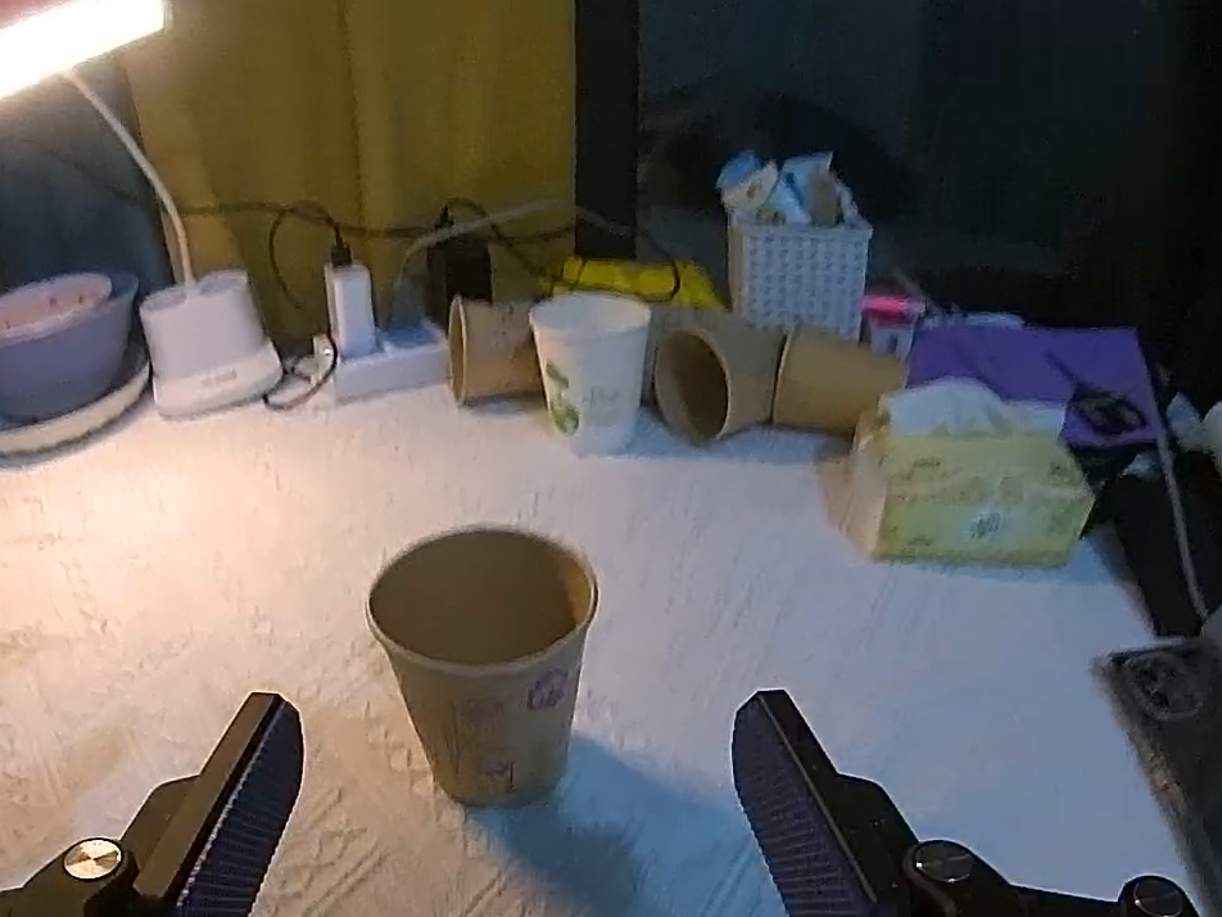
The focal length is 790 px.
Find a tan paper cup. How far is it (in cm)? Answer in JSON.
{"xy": [480, 618], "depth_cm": 28.2}
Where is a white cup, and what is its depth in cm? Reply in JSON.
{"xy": [588, 334], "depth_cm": 43.4}
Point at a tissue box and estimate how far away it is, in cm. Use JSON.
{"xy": [923, 496], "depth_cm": 34.8}
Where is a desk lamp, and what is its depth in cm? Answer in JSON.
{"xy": [209, 351], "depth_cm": 57.1}
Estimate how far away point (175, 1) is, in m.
0.442
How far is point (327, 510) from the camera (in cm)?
44.0
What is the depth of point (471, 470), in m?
0.471
